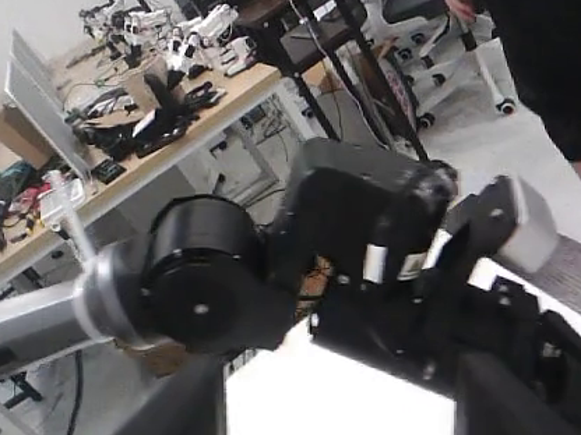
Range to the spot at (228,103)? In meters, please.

I'd say 1.899 meters.

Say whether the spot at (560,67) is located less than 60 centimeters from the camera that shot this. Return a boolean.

false

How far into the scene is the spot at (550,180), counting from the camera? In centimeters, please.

Around 208.5 centimeters.

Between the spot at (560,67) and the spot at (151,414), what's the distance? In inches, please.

Looks like 53.7 inches.

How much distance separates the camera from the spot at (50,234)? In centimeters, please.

The camera is 186.4 centimeters from the spot at (50,234).

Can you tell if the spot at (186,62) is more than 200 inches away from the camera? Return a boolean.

false

